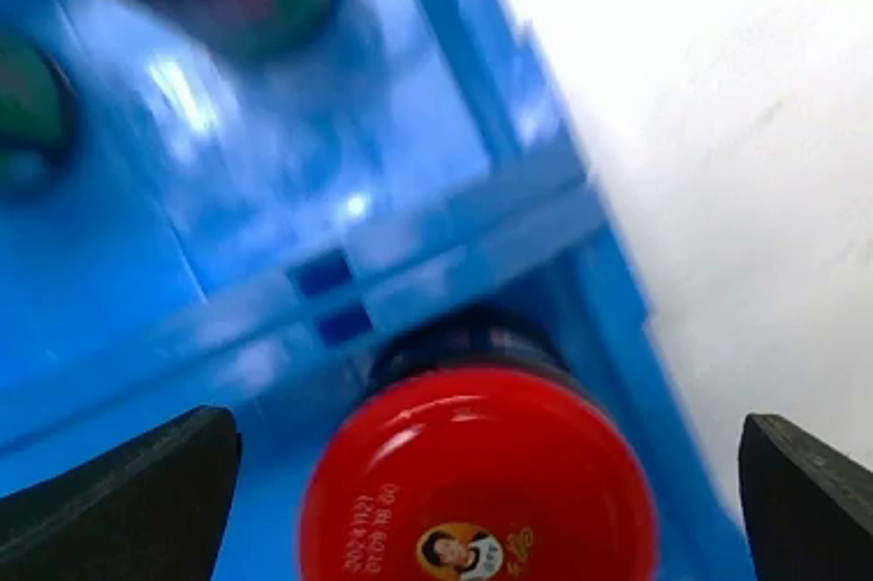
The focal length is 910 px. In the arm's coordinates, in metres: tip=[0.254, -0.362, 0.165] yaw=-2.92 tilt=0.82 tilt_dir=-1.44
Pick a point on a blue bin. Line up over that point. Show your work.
Blue bin: at (251, 228)
Spot straight below the gripper: (479, 420)
Offset right in the image ≈ -0.067 m
Offset up in the image ≈ 0.040 m
Image right, in the arm's axes = (cos(yaw), sin(yaw)) = (cos(-2.92), sin(-2.92)) = (-0.976, -0.220)
Image up, in the arm's axes = (-sin(yaw), cos(yaw)) = (0.220, -0.976)
Move = offset right × image right + offset up × image up = -0.067 × (-0.976, -0.220) + 0.040 × (0.220, -0.976) = (0.074, -0.024) m
Goal = tip + move = (0.254, -0.362) + (0.074, -0.024) = (0.328, -0.386) m
Distance to move = √(0.074² + (-0.024)²) = 0.078 m
Lined up to begin with (within 0.02 m)? 0.078 ≥ 0.02, so no
